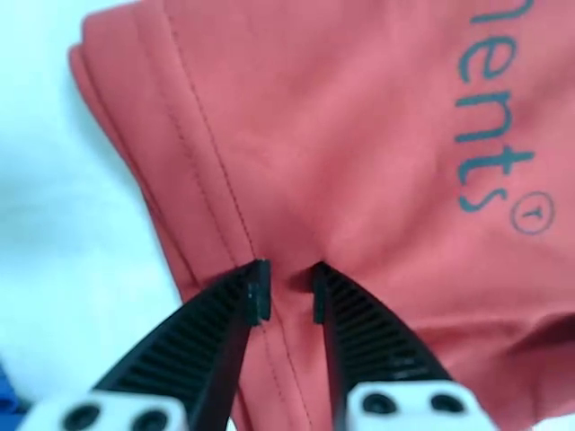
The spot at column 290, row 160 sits 0.116 meters from the camera.
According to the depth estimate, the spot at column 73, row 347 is 0.133 meters from the camera.
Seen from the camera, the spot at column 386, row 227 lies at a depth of 0.130 meters.
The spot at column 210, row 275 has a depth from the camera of 0.125 meters.
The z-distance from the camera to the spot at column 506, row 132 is 0.122 meters.
